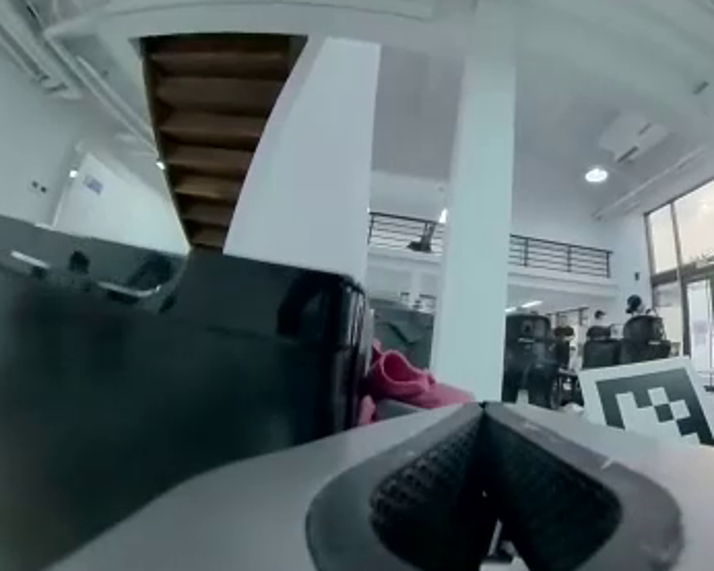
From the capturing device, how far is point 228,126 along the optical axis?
2308 millimetres

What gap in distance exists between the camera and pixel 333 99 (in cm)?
198.5

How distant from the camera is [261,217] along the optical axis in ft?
4.726

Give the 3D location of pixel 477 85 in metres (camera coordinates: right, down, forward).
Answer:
(0.459, -0.863, 1.099)

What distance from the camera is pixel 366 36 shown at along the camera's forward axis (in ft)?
4.755

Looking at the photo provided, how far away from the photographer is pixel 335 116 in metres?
2.115

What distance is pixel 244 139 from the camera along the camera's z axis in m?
2.340

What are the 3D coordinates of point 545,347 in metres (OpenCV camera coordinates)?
(1.218, 0.451, 1.801)

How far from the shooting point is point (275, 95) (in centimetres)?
205.4

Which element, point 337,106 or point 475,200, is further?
point 337,106

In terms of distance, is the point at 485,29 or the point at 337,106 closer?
the point at 485,29

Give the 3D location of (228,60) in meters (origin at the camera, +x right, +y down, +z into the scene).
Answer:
(-0.997, -1.468, 1.918)

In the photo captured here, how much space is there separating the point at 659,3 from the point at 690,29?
29.0 cm

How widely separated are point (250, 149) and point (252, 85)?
520 mm

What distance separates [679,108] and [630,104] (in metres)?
0.364

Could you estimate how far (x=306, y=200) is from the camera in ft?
6.540

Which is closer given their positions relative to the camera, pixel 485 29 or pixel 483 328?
pixel 483 328

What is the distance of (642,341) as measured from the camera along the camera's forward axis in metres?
1.345

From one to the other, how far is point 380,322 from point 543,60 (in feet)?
5.323

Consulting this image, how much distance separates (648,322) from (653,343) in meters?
0.136

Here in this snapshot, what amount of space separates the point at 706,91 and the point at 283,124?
2.632m
